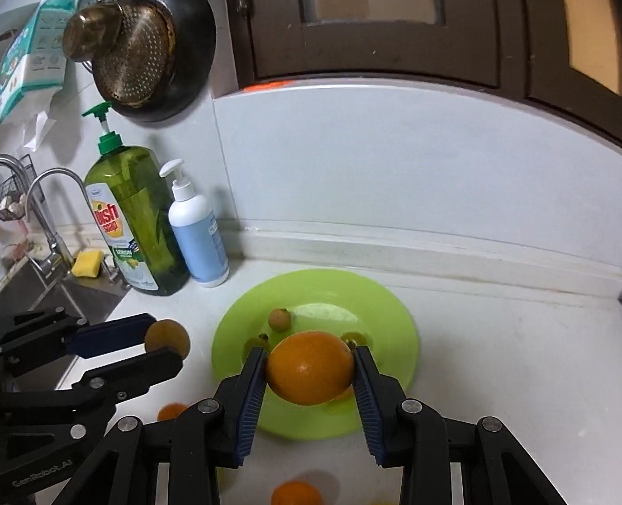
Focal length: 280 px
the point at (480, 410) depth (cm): 20.7
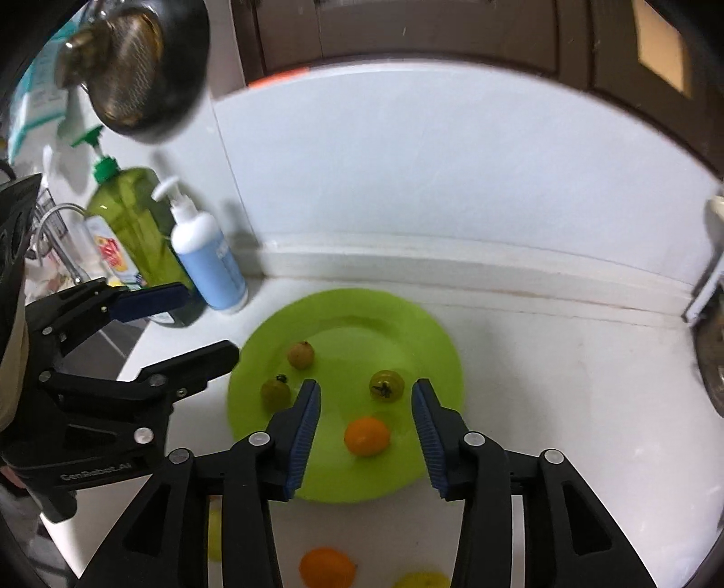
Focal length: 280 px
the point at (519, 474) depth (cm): 5.9
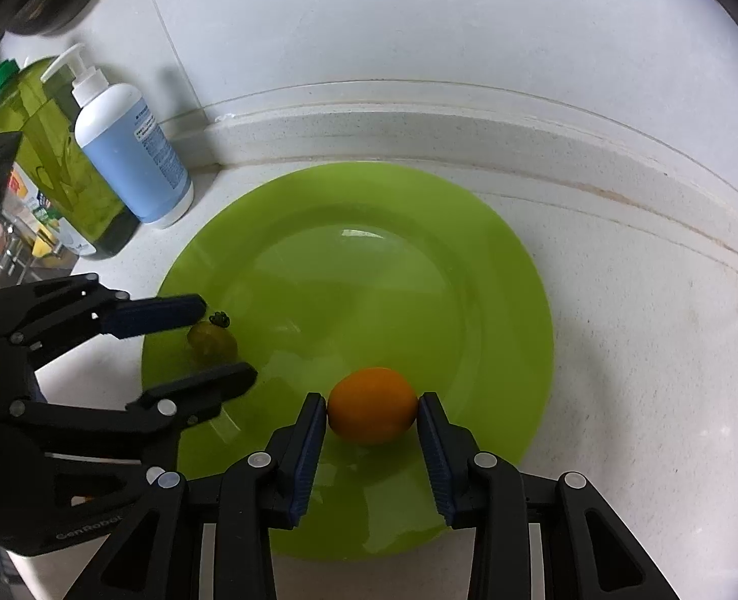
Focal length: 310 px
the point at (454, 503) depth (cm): 6.1
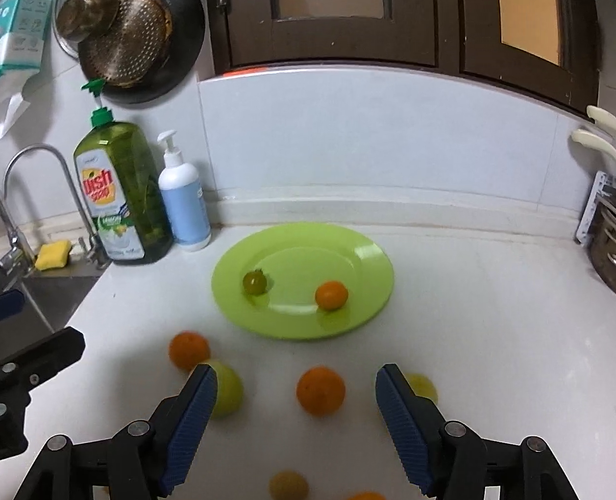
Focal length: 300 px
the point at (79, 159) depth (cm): 31.7
